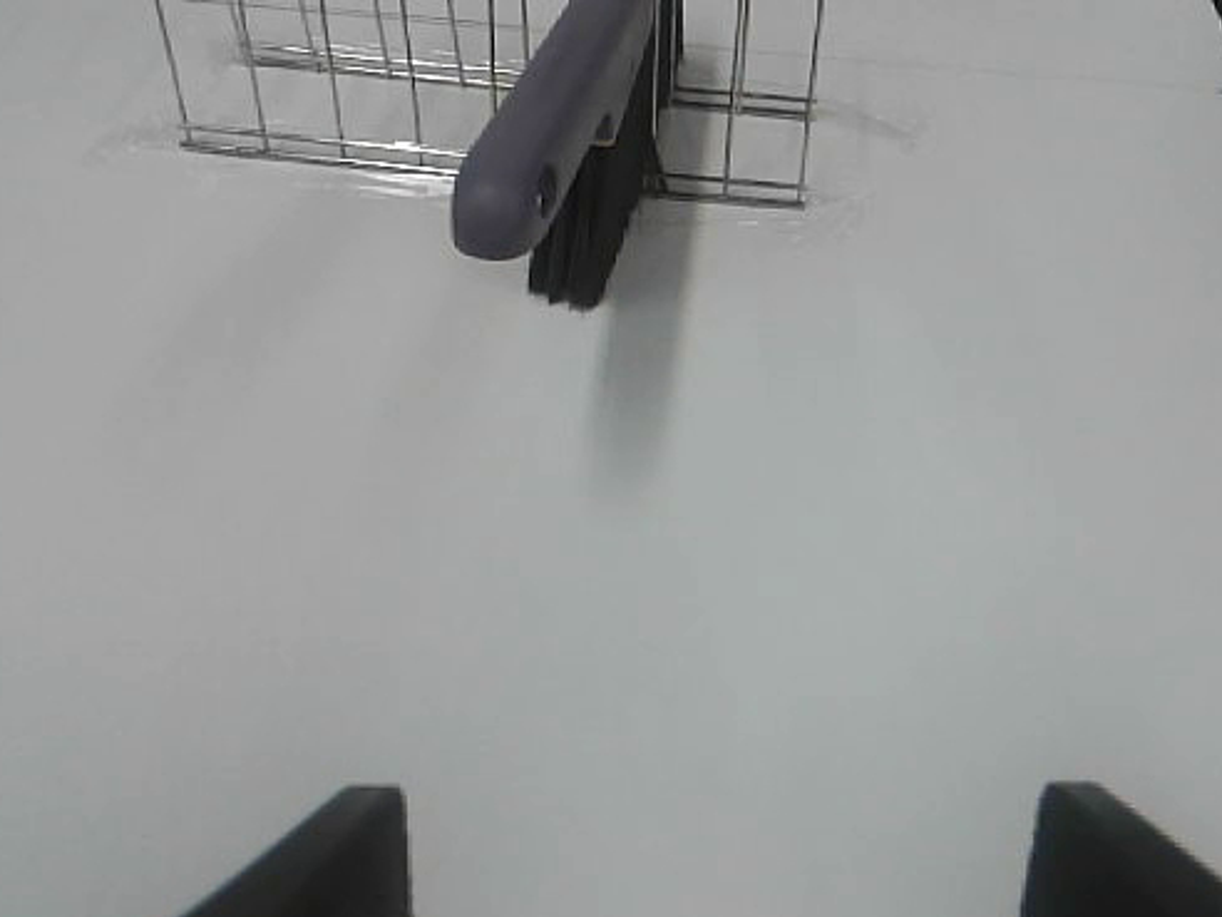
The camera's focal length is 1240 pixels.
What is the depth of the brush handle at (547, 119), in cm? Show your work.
Real span ≈ 3.2 cm
Endpoints: (509, 95), (590, 148)
Span in the image = sqrt((590 - 509)^2 + (148 - 95)^2) = 97 px
Depth = focal length * real span / span in the image = 1240 * 3.2 / 97 = 40.9 cm
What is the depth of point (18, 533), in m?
0.437
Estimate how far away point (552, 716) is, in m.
0.405
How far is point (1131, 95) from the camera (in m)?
0.681
